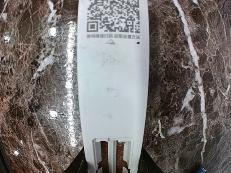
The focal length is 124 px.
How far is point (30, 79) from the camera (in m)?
0.093
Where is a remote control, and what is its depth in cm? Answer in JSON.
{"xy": [112, 90], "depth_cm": 6.1}
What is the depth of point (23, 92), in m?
0.094
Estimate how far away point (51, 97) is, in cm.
9.3
